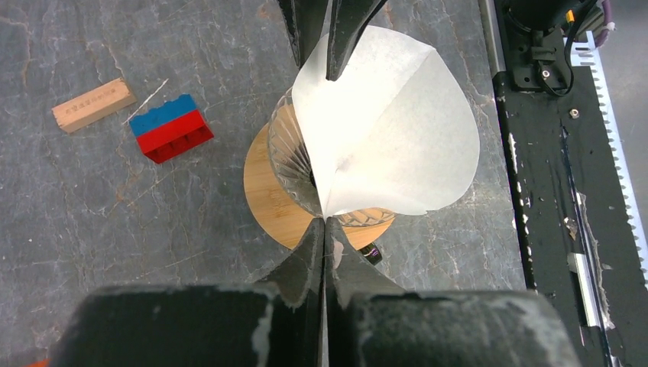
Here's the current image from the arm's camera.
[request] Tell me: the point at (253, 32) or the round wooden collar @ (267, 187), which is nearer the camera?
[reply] The round wooden collar @ (267, 187) is closer.
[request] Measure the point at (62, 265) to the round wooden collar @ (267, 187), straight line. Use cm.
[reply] Roughly 23 centimeters in a straight line.
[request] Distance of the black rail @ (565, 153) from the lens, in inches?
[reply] About 14 inches from the camera.
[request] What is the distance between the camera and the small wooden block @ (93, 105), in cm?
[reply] Depth: 34 centimeters.
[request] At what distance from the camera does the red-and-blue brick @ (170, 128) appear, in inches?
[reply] Estimated at 12 inches.
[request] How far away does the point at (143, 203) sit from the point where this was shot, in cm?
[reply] It's 33 centimeters away.
